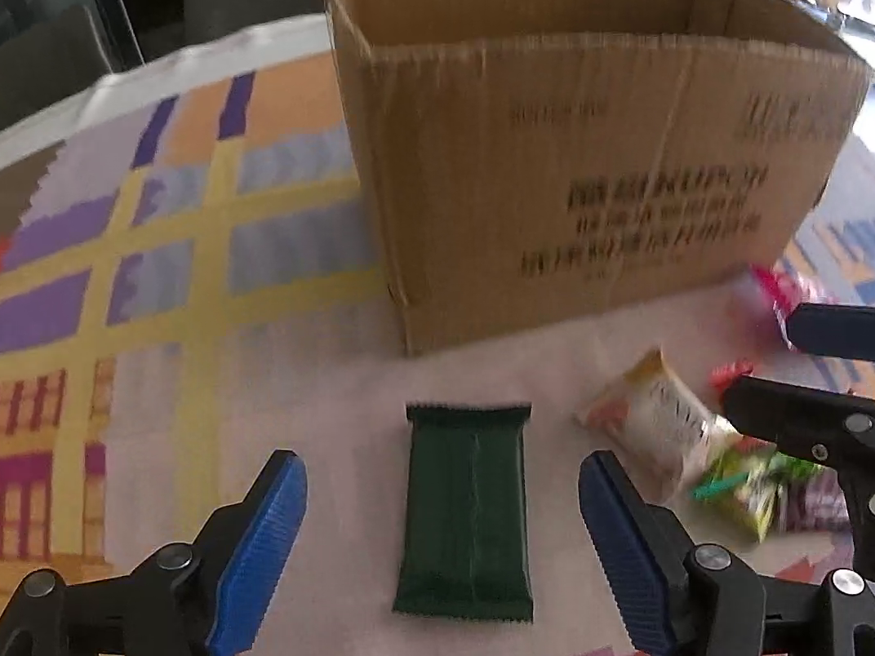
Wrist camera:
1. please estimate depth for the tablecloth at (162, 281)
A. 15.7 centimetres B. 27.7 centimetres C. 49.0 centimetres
B
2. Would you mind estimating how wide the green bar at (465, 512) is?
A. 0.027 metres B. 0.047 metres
B
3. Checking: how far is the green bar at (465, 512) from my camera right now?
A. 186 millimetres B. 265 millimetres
A
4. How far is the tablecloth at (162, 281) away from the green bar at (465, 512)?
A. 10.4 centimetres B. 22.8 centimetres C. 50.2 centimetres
B
